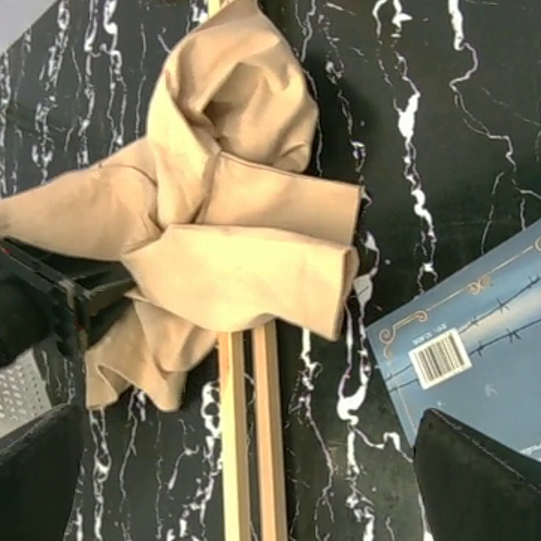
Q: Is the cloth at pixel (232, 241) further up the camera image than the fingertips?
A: yes
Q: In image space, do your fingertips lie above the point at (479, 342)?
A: no
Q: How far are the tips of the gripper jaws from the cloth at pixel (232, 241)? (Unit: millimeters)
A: 236
